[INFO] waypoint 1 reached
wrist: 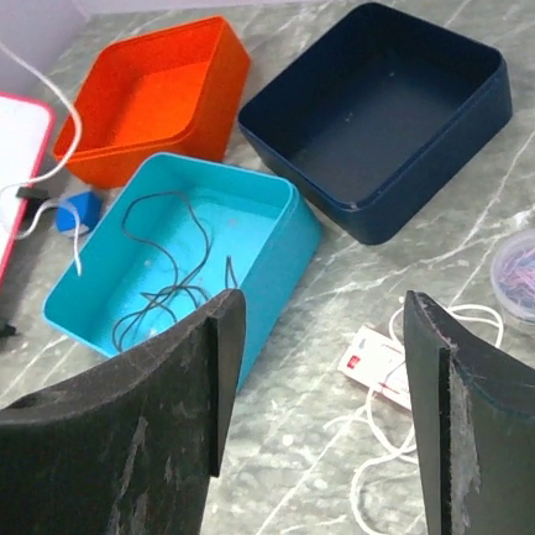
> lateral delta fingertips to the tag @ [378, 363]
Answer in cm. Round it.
right: 3 cm
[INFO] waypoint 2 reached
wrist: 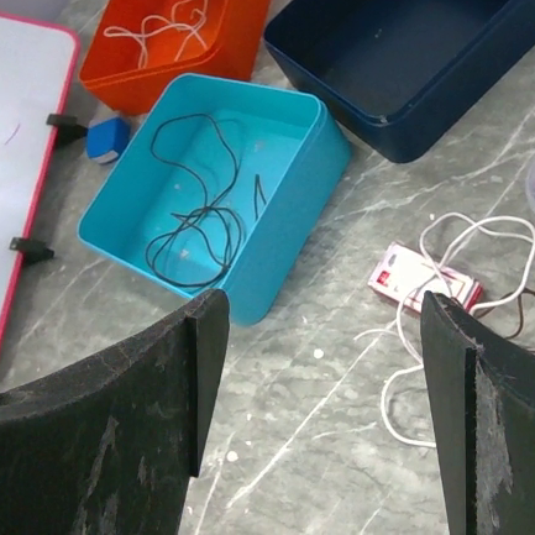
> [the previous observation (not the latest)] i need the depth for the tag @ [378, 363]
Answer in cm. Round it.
37 cm
